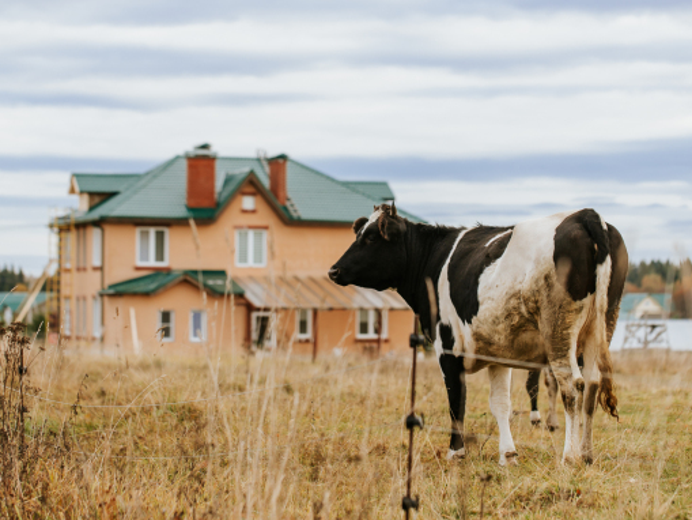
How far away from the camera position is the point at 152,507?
5.05 m

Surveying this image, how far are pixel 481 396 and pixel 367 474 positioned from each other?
6534 millimetres

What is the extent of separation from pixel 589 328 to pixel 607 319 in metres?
0.32

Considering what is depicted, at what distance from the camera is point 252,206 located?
113 ft

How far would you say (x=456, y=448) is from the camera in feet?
22.6

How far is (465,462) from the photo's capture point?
6229 mm

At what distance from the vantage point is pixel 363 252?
8.38 m

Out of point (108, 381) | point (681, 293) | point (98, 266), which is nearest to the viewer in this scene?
point (681, 293)

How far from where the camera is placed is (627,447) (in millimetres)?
6506

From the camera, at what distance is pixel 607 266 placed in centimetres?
608

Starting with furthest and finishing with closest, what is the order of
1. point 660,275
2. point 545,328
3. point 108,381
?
1. point 108,381
2. point 545,328
3. point 660,275

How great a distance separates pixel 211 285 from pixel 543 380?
2299cm

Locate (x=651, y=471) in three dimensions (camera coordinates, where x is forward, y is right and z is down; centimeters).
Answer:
(597, 218, 151)

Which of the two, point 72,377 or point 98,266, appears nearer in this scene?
point 72,377

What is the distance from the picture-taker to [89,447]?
7.16 meters

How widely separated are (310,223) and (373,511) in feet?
99.9

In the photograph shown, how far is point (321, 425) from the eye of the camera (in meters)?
7.94

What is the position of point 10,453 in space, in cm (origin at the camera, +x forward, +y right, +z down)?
(528, -218, 126)

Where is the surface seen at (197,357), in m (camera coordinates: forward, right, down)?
(16.90, -3.05, 2.00)

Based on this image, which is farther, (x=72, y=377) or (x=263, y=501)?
(x=72, y=377)

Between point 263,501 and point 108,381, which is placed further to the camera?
point 108,381

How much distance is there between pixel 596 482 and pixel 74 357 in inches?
412

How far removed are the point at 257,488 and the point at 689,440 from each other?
443cm
